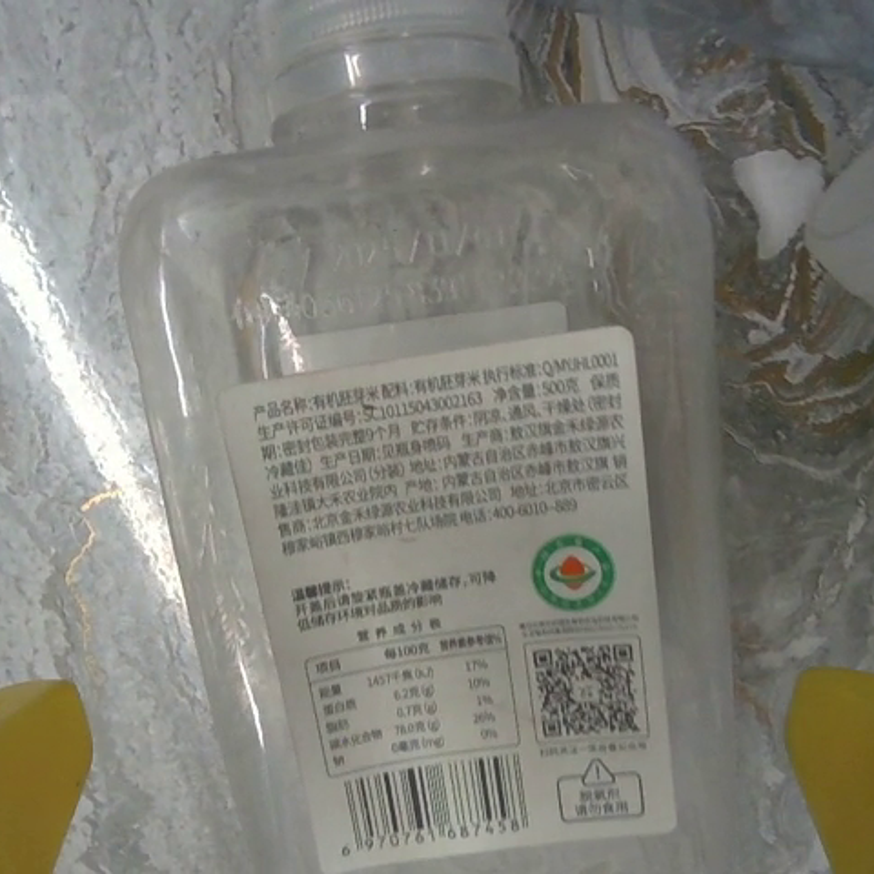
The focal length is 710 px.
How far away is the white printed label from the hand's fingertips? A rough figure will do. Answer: approx. 1 in
